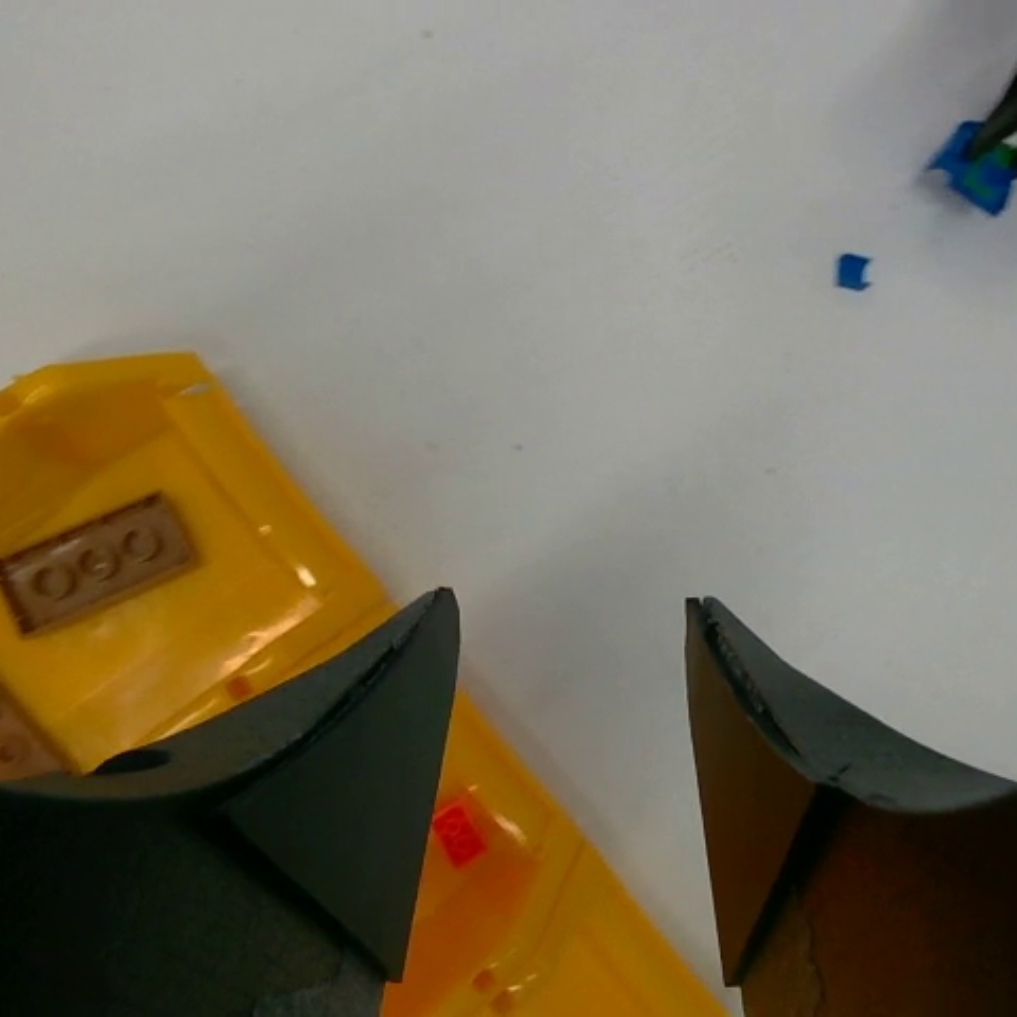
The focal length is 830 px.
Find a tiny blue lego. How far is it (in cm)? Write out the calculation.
Position in the image: (982, 181)
Edges: (961, 193), (993, 151)
Size in the image = sqrt((993 - 961)^2 + (193 - 151)^2) = 53 px
Real size: about 2.7 cm
Depth = focal length * real size / size in the image = 830 * 2.7 / 53 = 42.3 cm
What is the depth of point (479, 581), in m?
0.361
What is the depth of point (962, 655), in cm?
42.7
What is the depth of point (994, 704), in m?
0.428
